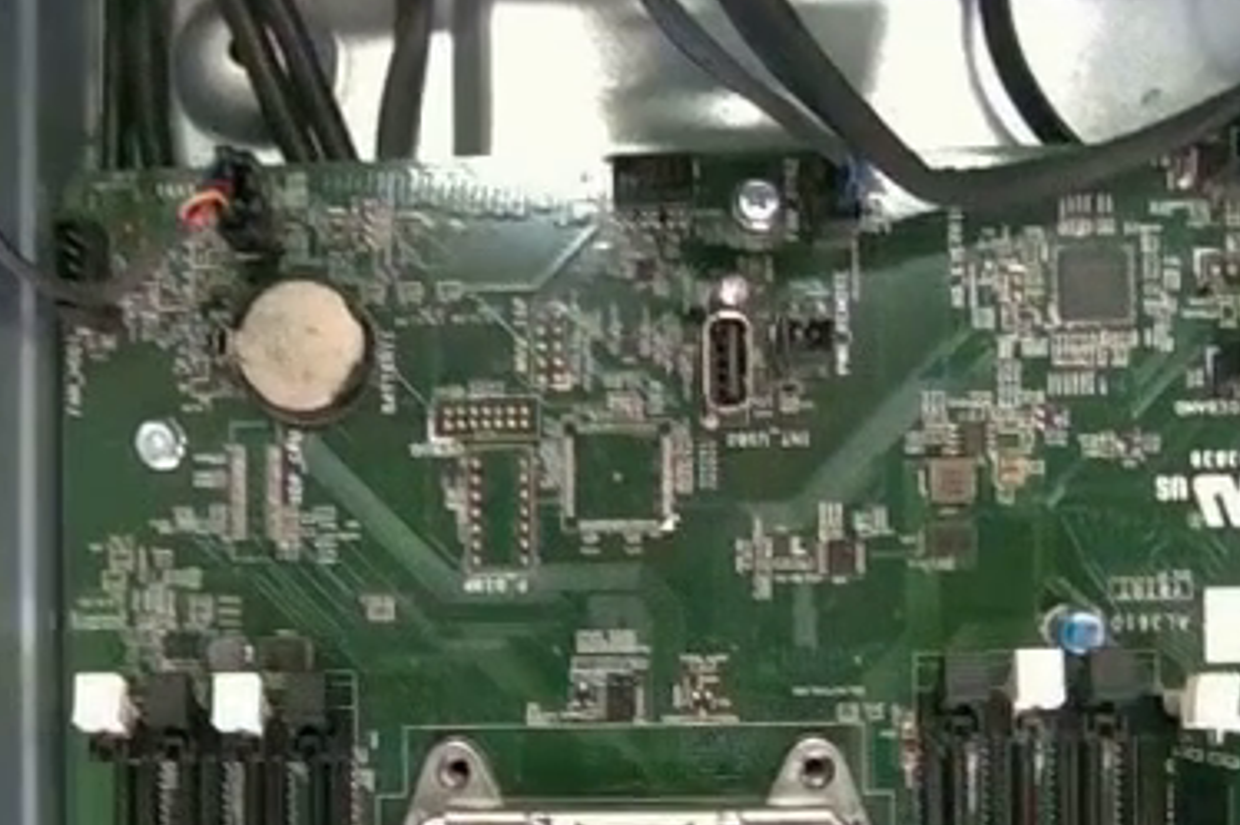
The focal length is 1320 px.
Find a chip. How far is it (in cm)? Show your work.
Position in the image: (1099, 296)
Edges: (1095, 240), (1095, 323)
Size in the image = 323 - 240 = 83 px
True size ≈ 1.3 cm
Distance from the camera = focal length * true size / size in the image = 1320 * 1.3 / 83 = 20.7 cm
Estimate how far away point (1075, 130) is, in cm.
21.6
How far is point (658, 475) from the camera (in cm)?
20.5
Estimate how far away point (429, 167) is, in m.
0.208
